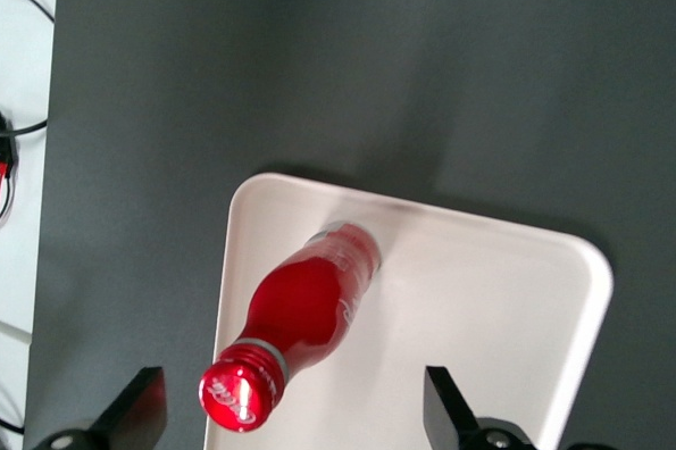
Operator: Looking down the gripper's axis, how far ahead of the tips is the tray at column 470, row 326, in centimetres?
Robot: About 15.7 cm
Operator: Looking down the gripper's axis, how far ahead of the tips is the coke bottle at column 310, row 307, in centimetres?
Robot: About 5.3 cm
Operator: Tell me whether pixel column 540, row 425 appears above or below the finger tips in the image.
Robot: Below
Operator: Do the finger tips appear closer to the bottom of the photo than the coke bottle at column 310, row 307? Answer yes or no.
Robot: Yes
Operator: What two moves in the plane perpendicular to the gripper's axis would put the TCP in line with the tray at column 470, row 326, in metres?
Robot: Right 0.119 m and down 0.041 m
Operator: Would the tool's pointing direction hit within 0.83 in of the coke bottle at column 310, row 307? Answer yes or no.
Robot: Yes
